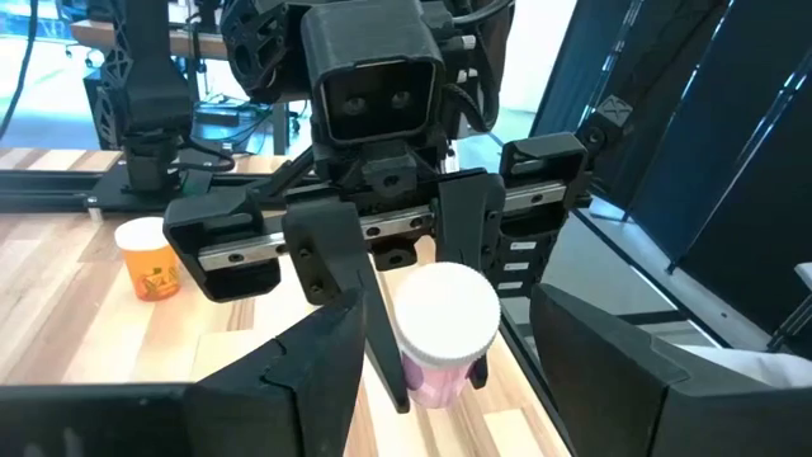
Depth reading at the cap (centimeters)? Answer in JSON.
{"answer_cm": 10.2}

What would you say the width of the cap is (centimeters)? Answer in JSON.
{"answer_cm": 2.6}

